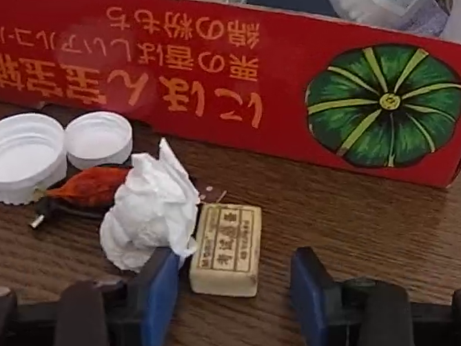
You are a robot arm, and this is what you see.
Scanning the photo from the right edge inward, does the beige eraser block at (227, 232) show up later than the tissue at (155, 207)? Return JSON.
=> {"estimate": "no"}
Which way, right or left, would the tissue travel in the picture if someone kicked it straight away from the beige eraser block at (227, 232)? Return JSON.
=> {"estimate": "left"}
